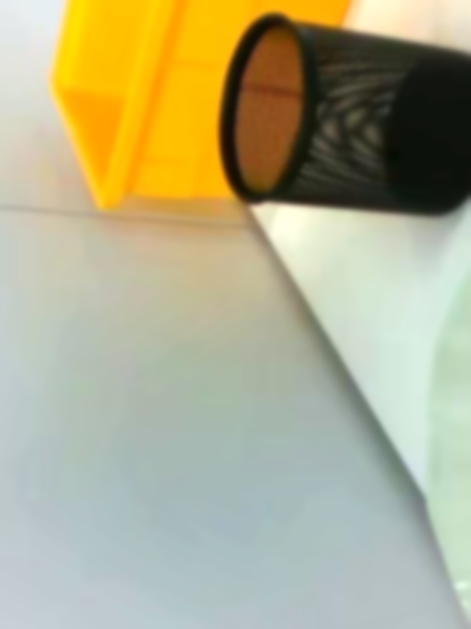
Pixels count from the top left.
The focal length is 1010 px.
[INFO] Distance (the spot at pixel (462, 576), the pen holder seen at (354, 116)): 0.200 m
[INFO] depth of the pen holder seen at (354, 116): 0.448 m
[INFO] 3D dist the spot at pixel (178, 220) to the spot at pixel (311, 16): 0.155 m
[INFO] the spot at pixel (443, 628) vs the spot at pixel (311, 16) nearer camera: The spot at pixel (443, 628)
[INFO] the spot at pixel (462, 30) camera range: 0.506 m
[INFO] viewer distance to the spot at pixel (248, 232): 0.682 m
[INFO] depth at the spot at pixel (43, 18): 0.856 m
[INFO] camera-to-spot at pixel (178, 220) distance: 0.665 m
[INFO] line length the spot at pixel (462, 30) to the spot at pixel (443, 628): 0.284 m
